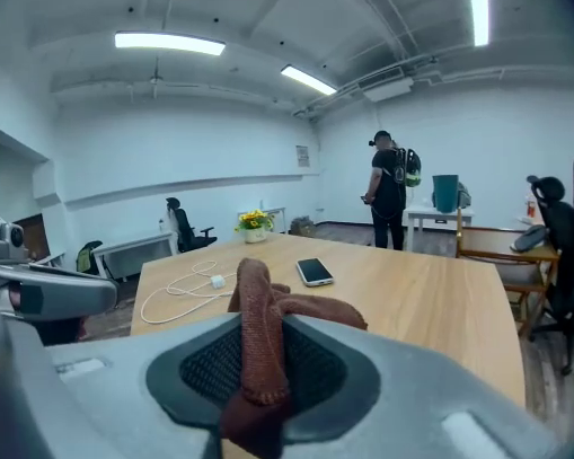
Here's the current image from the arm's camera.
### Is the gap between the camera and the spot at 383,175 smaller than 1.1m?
No

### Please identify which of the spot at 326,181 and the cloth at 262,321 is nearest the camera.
cloth at 262,321

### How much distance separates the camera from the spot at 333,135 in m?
4.14

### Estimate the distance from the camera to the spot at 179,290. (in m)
0.44

